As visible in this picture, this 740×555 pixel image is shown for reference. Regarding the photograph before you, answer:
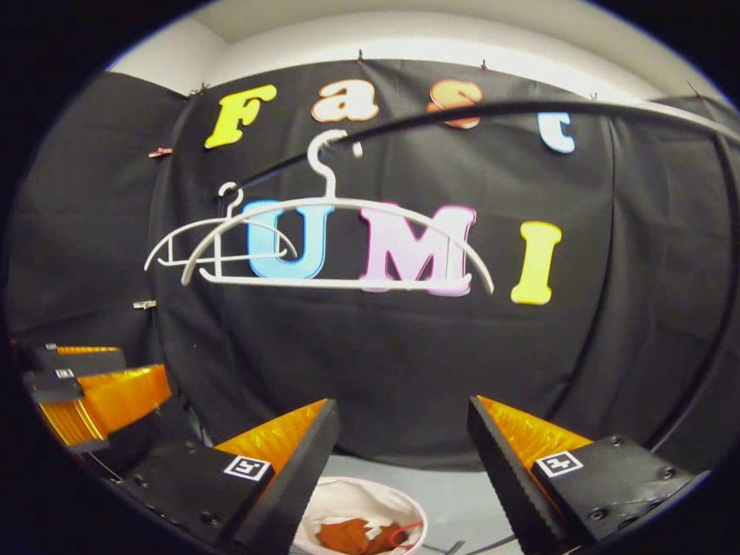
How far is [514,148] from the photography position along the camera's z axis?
73.4cm

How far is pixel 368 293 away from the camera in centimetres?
84.3

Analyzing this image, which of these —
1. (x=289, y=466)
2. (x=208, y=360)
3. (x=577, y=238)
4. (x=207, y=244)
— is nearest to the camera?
(x=289, y=466)

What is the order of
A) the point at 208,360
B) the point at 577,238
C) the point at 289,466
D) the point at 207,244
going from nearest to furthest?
the point at 289,466, the point at 207,244, the point at 577,238, the point at 208,360

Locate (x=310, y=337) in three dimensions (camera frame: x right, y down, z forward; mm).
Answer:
(-208, 232, 886)

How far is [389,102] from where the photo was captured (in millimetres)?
760

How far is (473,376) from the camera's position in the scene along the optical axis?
2.779ft

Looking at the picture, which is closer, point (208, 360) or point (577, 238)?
point (577, 238)

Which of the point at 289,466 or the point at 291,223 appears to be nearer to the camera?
the point at 289,466

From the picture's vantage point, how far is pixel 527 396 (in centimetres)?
84.0

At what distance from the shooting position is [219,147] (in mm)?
804

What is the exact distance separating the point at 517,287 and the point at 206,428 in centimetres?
159.3

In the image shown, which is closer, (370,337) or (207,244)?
(207,244)

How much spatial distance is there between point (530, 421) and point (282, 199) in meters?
0.906

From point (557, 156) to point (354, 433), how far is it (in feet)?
4.902

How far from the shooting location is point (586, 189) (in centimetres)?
71.3

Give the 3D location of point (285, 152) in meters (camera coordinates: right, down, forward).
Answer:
(-0.305, -0.490, 0.803)

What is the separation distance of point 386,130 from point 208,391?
1.278 metres

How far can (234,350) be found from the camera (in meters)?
0.944

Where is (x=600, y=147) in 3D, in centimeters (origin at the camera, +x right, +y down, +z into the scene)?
(94.1, -64.8, 67.1)

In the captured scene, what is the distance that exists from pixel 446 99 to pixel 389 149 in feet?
1.115

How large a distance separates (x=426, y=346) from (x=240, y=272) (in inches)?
28.07

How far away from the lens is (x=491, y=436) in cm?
9.1
